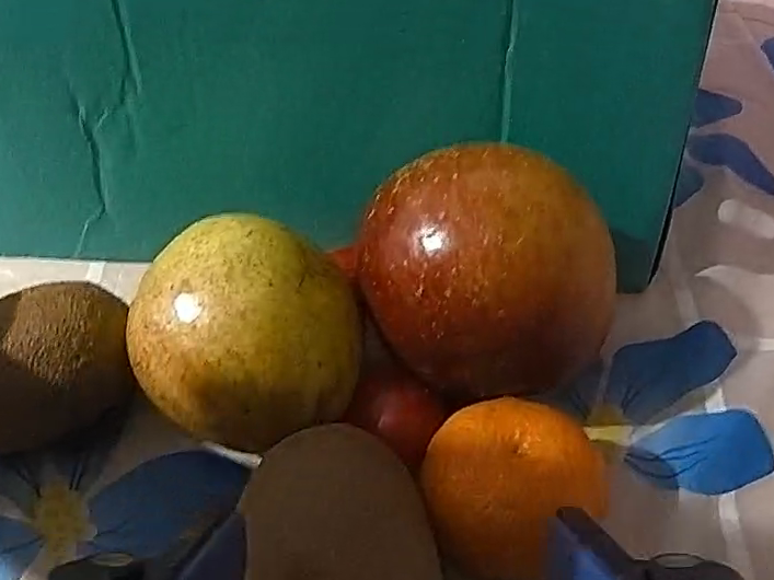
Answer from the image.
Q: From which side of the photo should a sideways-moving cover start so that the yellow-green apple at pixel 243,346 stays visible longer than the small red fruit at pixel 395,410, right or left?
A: right
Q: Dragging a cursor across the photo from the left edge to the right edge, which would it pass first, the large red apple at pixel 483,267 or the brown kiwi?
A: the brown kiwi
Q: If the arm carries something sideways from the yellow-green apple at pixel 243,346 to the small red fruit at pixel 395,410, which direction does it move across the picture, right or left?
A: right
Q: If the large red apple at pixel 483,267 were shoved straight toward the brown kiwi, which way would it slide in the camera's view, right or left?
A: left
